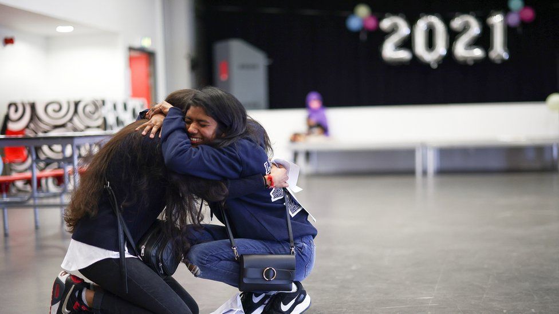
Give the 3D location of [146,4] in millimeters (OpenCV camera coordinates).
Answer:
(-2000, -2298, 8656)

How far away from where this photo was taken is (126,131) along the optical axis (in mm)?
1829

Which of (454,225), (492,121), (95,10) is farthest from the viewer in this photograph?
(492,121)

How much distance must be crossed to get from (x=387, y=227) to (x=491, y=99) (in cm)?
556

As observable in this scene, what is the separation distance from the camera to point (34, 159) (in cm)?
427

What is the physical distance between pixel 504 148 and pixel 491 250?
19.4 feet

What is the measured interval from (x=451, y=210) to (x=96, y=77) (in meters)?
5.30

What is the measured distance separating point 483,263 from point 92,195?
2168 millimetres

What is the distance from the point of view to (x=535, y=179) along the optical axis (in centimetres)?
727

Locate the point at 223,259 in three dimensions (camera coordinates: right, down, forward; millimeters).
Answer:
(-189, 347, 1945)

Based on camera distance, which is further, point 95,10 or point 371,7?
point 371,7

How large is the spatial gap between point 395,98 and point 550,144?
93.4 inches

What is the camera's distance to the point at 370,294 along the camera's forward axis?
8.37 feet

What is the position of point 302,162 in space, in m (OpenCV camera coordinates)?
(0.36, 0.08, 9.10)

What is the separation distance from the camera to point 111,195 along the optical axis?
1.78 meters

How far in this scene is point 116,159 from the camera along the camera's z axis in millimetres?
1779

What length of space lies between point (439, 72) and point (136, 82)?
15.3ft

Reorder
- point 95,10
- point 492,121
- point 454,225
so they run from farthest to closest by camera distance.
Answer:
point 492,121
point 95,10
point 454,225

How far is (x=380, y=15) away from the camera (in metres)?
9.05

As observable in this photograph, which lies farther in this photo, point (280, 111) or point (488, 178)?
point (280, 111)

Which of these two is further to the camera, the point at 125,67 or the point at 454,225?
the point at 125,67

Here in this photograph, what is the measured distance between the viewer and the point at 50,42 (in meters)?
8.01

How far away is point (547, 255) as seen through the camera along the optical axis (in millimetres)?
3197
